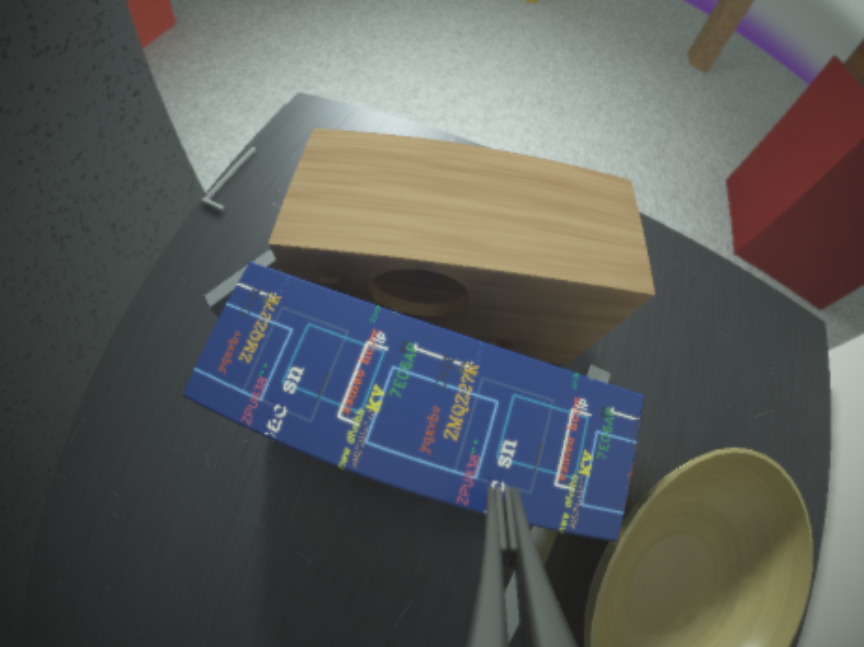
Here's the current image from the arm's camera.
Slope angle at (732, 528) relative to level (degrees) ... 35
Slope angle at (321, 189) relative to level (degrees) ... 0
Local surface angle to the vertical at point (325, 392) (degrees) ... 90
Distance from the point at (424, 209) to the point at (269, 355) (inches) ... 3.5
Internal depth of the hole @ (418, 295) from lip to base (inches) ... 0.3
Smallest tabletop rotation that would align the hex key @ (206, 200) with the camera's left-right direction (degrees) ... 64
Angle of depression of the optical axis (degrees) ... 67
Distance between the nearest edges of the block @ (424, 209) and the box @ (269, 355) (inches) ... 0.4
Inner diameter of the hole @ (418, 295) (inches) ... 1.9
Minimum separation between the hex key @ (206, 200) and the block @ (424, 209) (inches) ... 4.0
